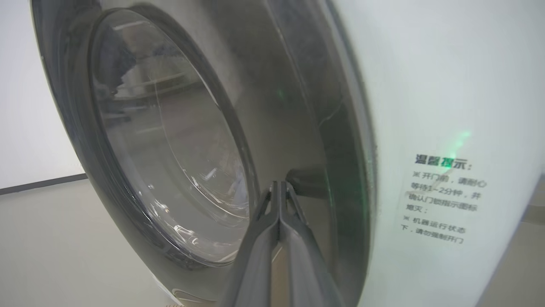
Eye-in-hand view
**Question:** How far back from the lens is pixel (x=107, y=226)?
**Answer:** 856 millimetres

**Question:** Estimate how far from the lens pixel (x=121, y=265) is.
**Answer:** 666 millimetres

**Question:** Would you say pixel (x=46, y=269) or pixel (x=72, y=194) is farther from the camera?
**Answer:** pixel (x=72, y=194)

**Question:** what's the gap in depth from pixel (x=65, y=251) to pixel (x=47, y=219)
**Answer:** 194 millimetres

